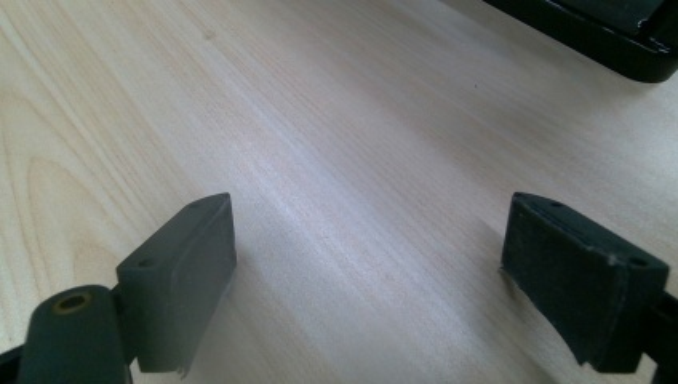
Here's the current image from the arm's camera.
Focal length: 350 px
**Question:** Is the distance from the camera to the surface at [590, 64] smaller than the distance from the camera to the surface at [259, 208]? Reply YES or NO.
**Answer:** NO

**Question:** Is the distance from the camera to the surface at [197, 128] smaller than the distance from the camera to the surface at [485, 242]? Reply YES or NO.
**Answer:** NO

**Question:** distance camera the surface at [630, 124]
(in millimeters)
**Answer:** 126

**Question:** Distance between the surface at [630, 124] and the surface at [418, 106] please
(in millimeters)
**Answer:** 77

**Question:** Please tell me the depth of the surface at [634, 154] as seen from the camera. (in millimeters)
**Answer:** 120

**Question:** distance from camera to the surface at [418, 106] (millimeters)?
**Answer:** 132

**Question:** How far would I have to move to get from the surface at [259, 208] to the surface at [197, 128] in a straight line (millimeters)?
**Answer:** 43

